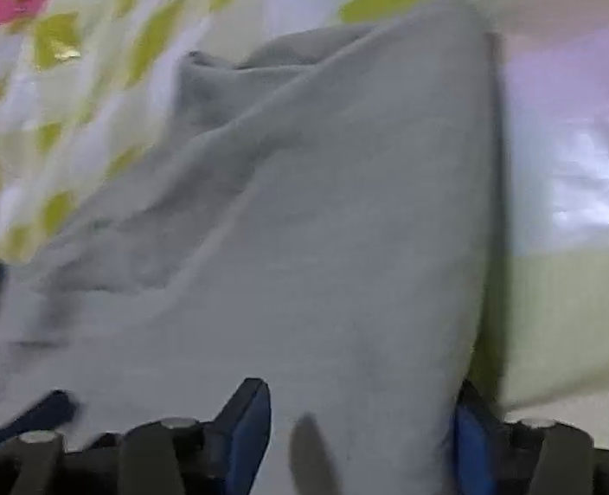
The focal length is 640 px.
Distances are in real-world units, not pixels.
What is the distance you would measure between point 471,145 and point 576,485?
9.7 cm

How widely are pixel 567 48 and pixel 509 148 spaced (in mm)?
31

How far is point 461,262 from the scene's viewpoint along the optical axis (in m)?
0.14

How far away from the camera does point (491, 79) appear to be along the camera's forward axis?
0.530ft

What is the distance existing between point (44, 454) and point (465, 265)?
9.6cm

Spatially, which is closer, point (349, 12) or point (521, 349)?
point (521, 349)

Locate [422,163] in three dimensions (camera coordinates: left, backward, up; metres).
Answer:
(-0.029, -0.154, 0.020)

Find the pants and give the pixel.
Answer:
(307, 215)

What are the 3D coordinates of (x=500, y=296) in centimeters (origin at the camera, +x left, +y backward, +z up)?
(-4.4, -14.1, -1.1)

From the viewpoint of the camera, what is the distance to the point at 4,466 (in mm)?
77

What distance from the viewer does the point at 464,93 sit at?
159mm

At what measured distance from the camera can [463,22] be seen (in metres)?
0.17

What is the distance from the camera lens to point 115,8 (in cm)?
53.8

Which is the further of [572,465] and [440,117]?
[440,117]

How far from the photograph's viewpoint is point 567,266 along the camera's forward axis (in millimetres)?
138

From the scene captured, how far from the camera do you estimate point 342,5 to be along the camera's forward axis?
0.24 m

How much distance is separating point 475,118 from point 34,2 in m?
0.79

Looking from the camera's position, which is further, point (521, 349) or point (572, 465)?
point (521, 349)
